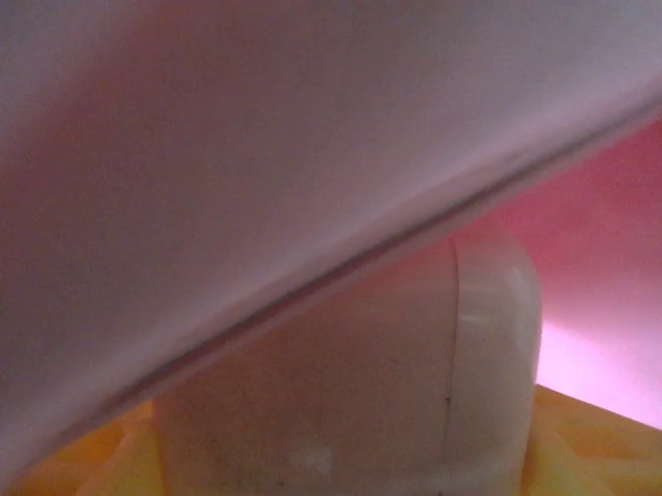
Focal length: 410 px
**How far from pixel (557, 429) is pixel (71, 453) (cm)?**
7.8 centimetres

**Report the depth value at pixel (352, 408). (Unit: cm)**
6.1 centimetres

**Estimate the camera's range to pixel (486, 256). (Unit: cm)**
6.4 centimetres

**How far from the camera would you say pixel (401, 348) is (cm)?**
6.1 centimetres

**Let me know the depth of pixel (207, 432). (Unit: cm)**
6.6 centimetres

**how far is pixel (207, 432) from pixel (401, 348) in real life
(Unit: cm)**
3.5 centimetres

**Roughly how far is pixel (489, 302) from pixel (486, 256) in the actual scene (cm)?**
0.7 centimetres

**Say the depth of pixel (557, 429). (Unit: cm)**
6.7 centimetres

